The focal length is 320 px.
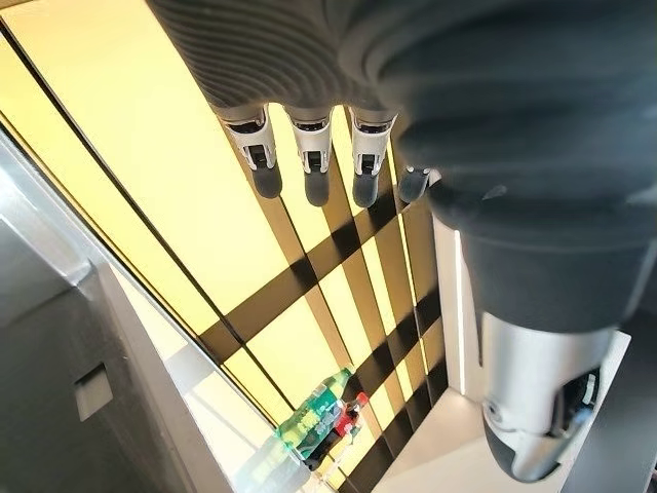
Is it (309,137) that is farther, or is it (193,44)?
(309,137)

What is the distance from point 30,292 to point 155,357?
0.620ft

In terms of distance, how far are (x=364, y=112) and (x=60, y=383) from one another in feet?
0.909

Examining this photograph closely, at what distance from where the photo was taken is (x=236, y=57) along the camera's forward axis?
6.8 centimetres

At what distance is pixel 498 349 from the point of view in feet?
0.221

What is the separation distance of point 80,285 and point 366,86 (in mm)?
392

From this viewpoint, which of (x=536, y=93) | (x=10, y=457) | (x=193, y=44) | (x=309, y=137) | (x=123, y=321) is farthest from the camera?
(x=123, y=321)

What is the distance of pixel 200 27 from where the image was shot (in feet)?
0.196

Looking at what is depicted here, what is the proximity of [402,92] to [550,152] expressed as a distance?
0.94 inches

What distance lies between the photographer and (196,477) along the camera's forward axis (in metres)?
0.161

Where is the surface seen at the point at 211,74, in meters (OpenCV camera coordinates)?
(-0.029, -0.046, 0.078)

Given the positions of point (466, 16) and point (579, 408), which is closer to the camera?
point (466, 16)

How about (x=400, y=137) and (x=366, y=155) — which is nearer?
(x=400, y=137)

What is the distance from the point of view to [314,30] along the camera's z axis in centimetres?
5.5

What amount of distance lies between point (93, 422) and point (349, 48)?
248 mm

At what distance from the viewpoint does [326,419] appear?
0.812 m

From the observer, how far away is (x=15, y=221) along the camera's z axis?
0.978ft

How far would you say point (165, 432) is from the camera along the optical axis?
0.606ft

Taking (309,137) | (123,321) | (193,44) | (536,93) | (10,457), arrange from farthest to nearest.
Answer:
1. (123,321)
2. (10,457)
3. (309,137)
4. (193,44)
5. (536,93)

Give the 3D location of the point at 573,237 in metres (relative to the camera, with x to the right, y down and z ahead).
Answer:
(0.035, -0.004, 0.047)

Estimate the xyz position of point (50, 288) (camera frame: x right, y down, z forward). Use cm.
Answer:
(-28.7, 2.3, 32.8)

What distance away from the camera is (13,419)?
0.215m

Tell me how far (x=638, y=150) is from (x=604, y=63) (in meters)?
0.012
